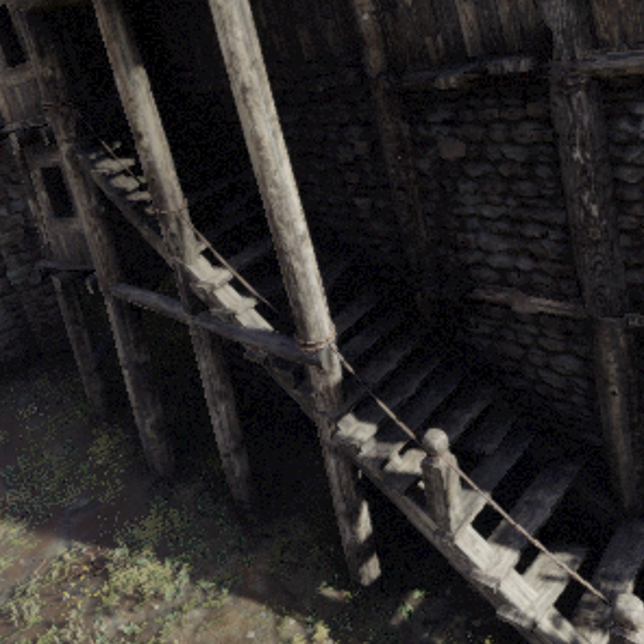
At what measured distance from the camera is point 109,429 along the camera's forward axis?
15.0 meters

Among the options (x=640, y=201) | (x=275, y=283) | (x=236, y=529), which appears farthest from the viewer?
(x=236, y=529)

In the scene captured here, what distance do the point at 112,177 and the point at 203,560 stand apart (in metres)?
6.13

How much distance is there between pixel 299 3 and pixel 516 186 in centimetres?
373

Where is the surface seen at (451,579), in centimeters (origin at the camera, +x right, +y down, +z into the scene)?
(163, 331, 1069)

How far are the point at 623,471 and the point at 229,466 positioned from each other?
18.1ft

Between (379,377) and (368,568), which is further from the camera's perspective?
(368,568)

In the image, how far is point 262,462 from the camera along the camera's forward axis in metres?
13.3

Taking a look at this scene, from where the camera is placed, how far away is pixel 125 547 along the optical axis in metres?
12.2

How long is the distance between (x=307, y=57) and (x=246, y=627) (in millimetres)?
7919

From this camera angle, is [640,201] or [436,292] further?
[436,292]

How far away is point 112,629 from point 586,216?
28.5ft

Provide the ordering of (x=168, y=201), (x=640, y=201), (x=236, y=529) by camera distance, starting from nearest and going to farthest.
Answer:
(x=640, y=201) < (x=168, y=201) < (x=236, y=529)

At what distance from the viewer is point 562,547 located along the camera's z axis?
9.44 meters

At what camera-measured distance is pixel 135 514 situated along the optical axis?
13.2 m

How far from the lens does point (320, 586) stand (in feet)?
35.7

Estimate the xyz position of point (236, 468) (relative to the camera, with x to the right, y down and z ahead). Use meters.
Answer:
(-1.43, 2.22, 11.67)

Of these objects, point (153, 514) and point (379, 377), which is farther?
point (153, 514)

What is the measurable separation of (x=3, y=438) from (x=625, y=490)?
12.2 metres

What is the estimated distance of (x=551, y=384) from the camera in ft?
31.7

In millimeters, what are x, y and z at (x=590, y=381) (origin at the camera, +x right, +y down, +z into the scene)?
(3138, 598, 9234)

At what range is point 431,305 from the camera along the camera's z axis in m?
10.2

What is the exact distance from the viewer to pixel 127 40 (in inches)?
330
